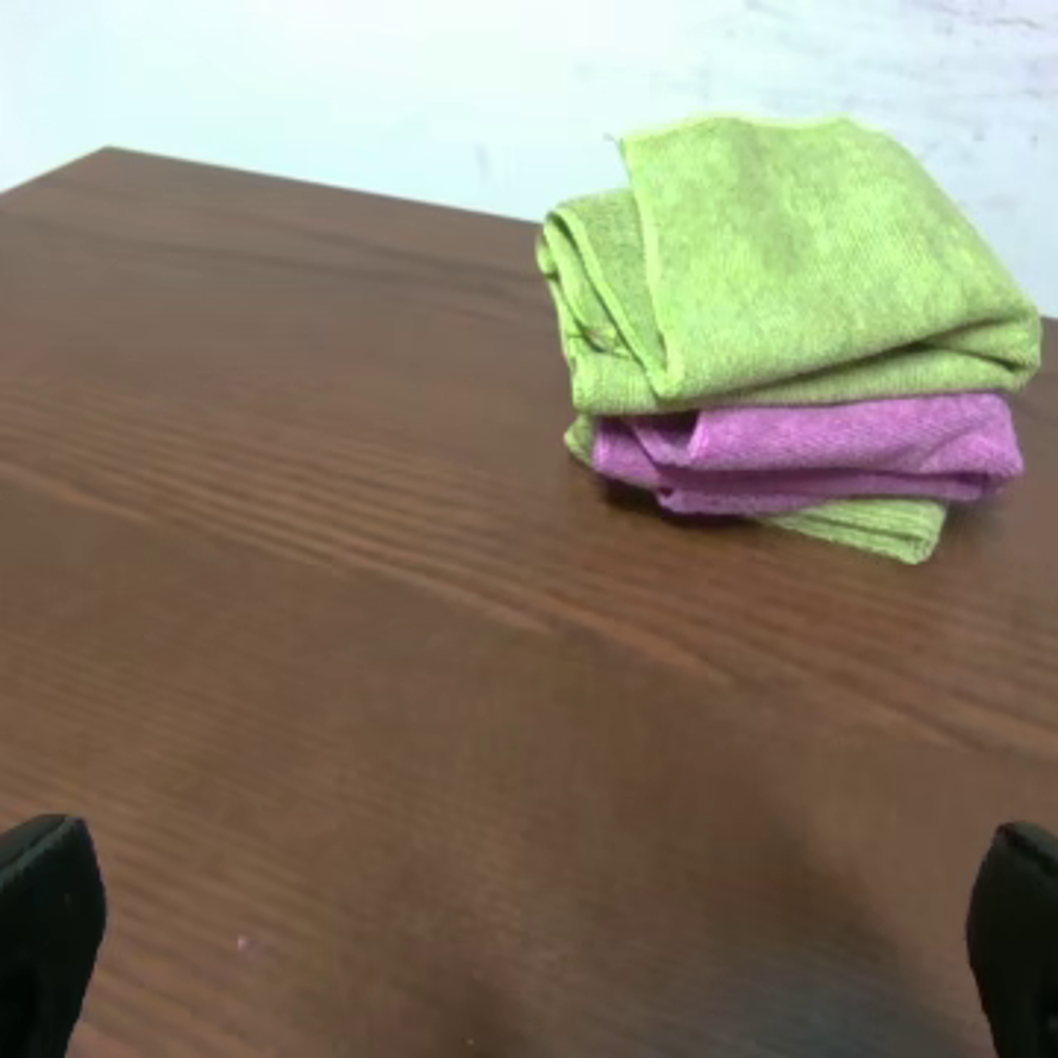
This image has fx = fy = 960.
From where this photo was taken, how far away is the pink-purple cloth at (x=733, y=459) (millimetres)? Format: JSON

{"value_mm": 324}

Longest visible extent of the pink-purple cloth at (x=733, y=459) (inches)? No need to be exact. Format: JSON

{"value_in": 6}

